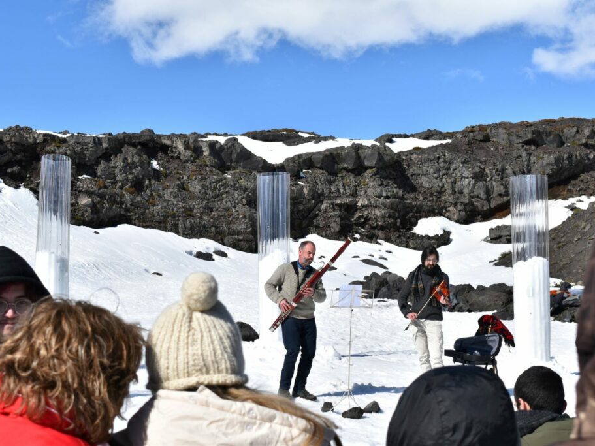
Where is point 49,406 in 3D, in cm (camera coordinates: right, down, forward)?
(-63, 46, 166)

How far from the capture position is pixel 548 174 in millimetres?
43522

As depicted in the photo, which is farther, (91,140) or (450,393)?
(91,140)

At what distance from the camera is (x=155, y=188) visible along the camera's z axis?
115ft

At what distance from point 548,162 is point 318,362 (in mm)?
37620

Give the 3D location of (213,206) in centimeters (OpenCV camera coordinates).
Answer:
(-455, -92, 3520)

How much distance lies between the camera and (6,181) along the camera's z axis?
30497 millimetres

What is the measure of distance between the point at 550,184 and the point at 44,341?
1809 inches

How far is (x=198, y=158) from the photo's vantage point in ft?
127

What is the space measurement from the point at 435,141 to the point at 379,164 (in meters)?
9.40

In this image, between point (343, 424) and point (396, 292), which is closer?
point (343, 424)

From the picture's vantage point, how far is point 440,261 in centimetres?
3407

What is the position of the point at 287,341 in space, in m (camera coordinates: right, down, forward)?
(-0.11, 1.27, 6.95)

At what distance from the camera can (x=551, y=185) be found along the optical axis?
4414 centimetres

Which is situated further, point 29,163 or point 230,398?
point 29,163

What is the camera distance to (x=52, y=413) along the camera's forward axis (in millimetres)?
1652

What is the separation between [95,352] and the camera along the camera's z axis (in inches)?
67.3

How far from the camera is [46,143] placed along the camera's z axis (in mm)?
33518

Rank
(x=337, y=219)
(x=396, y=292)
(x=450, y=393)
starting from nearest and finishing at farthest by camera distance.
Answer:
(x=450, y=393) < (x=396, y=292) < (x=337, y=219)

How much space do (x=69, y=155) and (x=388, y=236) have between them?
731 inches

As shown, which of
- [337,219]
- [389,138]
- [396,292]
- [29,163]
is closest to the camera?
[396,292]

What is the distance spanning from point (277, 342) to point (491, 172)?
35.1 metres

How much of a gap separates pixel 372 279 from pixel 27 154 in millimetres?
19166
